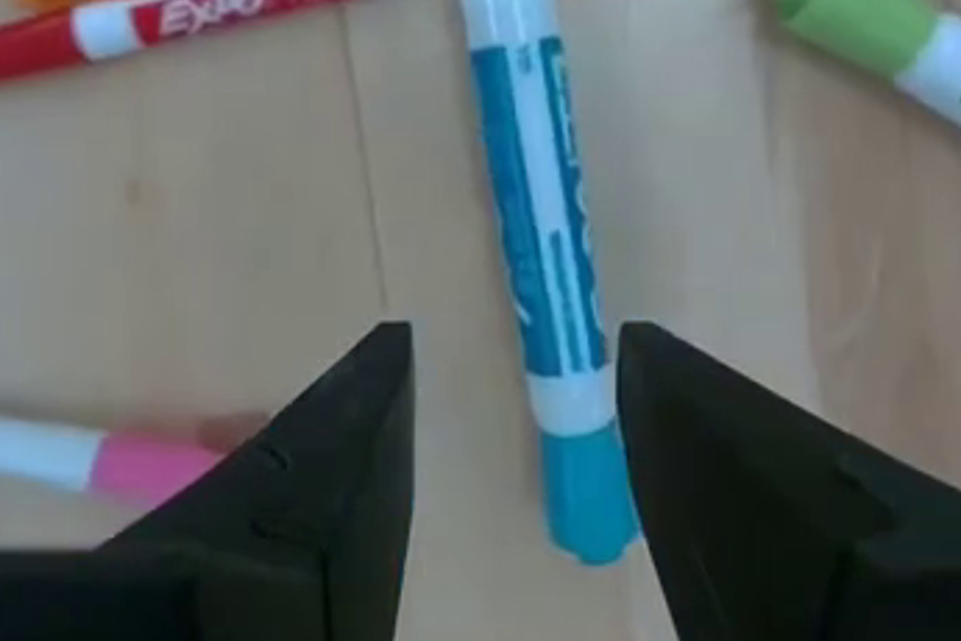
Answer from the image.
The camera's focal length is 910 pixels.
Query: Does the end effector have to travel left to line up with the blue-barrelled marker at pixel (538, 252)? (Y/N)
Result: N.
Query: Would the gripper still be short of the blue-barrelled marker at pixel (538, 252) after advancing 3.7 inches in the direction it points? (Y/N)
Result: N.
